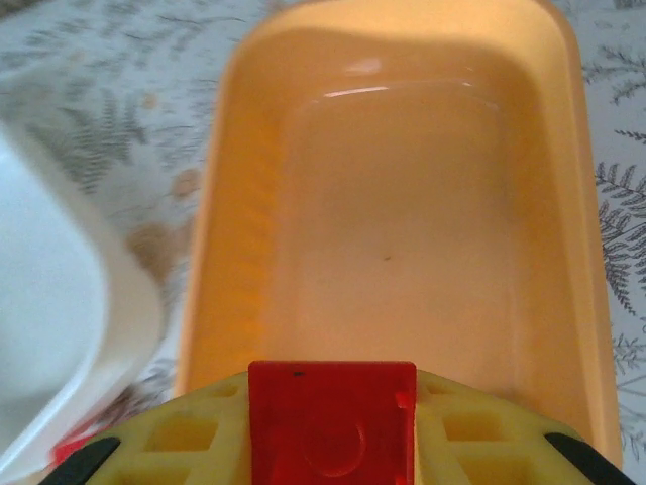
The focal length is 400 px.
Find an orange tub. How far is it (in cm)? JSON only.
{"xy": [400, 204], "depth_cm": 22.6}
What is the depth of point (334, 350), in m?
0.21
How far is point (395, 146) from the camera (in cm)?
23.5
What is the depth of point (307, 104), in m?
0.25
